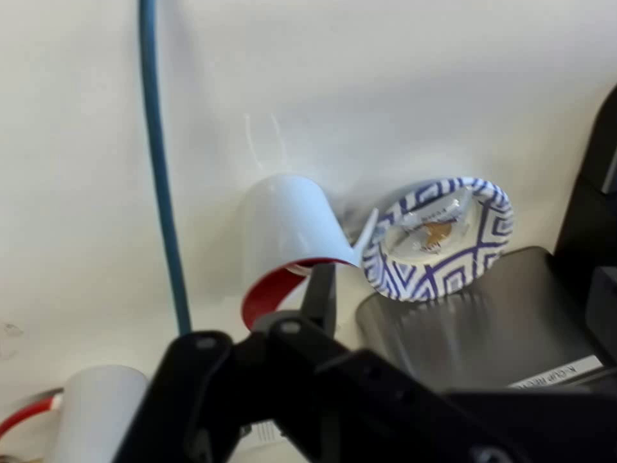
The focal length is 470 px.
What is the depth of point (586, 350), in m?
0.449
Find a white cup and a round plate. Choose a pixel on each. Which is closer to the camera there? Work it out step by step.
White cup: at (293, 233), depth ~ 31.9 cm
Round plate: at (410, 277), depth ~ 48.7 cm
Compare the depths: 31.9 < 48.7
Closer to the camera: white cup
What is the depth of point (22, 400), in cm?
46.6
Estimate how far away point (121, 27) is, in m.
0.278
